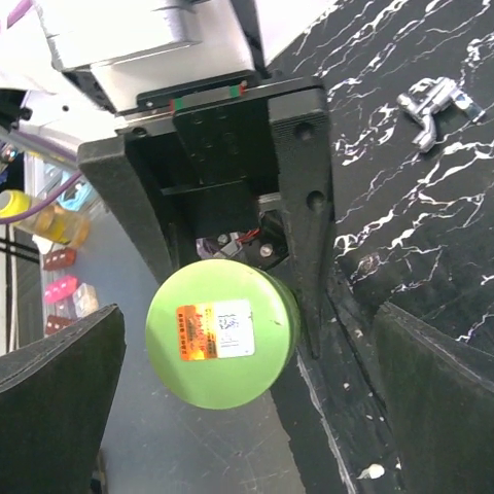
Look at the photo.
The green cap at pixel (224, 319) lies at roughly 146 millimeters from the camera.
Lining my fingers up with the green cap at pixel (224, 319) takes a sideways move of 8 millimeters to the left.
